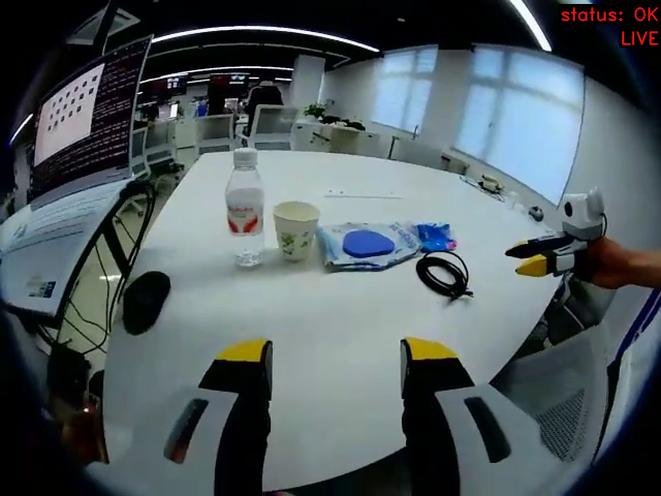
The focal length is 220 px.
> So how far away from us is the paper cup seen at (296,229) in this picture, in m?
0.313 m
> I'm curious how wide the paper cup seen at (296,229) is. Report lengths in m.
0.060 m
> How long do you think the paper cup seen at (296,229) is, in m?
0.100 m
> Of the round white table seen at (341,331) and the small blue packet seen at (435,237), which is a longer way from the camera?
the small blue packet
